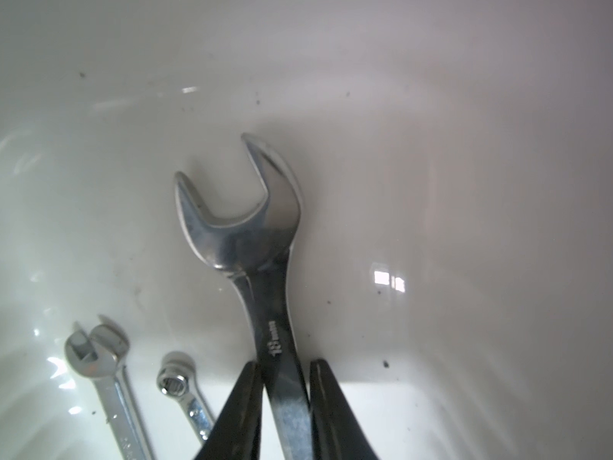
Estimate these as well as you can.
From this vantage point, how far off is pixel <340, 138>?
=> 63 mm.
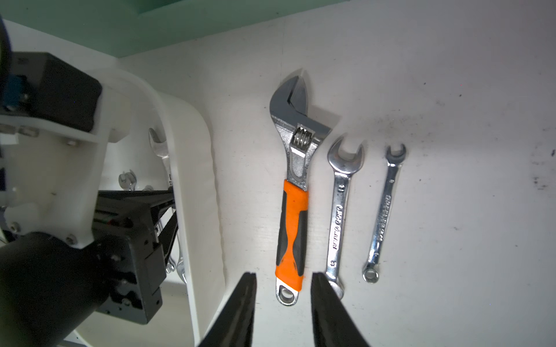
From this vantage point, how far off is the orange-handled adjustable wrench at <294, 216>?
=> 175 mm.
